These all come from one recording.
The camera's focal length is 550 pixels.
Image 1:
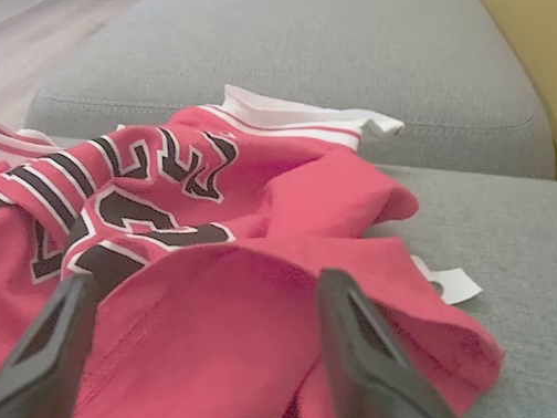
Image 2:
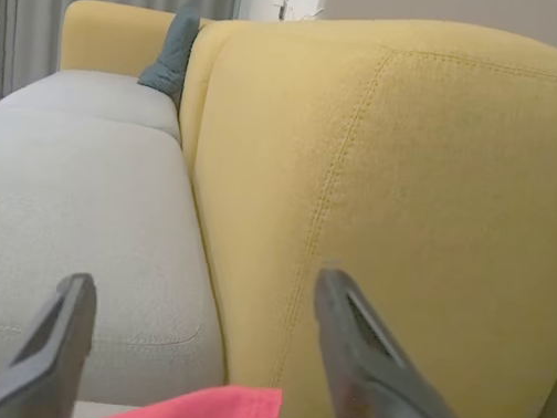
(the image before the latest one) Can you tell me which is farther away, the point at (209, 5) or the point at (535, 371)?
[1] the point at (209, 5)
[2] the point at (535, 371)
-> 1
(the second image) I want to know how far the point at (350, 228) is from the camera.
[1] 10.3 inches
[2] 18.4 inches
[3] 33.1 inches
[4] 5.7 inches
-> 2
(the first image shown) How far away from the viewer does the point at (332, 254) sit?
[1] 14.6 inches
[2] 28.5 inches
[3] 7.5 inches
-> 3
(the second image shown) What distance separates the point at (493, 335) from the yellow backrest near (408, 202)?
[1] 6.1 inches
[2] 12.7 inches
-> 1
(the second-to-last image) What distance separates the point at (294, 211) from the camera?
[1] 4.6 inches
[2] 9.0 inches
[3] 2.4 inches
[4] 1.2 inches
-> 2
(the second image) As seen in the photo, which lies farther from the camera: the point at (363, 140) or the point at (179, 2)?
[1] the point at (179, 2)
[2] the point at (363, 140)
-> 1
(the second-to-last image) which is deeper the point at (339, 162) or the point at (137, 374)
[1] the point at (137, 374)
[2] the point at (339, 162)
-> 2
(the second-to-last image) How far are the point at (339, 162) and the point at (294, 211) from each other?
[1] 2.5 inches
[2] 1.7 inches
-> 1
